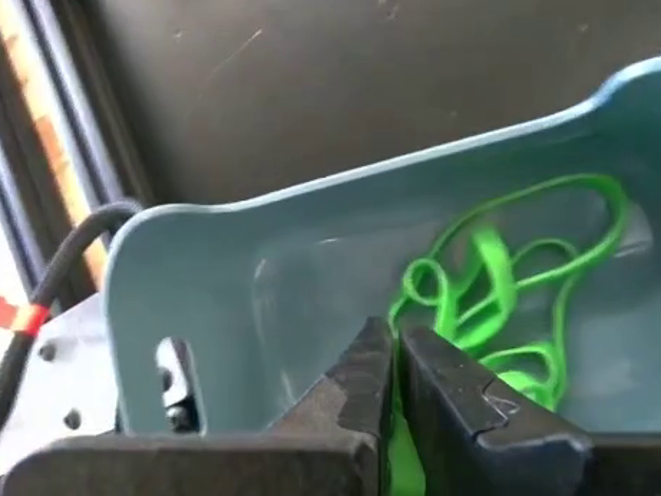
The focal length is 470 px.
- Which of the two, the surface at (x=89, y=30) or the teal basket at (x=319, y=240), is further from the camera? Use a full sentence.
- Given the surface at (x=89, y=30) and the teal basket at (x=319, y=240), the farther one from the lens is the surface at (x=89, y=30).
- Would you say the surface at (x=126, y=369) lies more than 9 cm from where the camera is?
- yep
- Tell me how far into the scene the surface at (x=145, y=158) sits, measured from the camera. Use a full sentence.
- The range from the camera to the surface at (x=145, y=158) is 19.7 cm.
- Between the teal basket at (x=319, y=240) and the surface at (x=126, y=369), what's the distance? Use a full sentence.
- Taking depth into account, the teal basket at (x=319, y=240) and the surface at (x=126, y=369) are 7.0 cm apart.
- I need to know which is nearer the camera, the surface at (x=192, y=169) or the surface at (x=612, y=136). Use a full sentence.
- Comparing the surface at (x=192, y=169) and the surface at (x=612, y=136), the smaller distance from the camera belongs to the surface at (x=612, y=136).
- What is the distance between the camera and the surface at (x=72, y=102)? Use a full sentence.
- The surface at (x=72, y=102) has a depth from the camera of 19.1 cm.
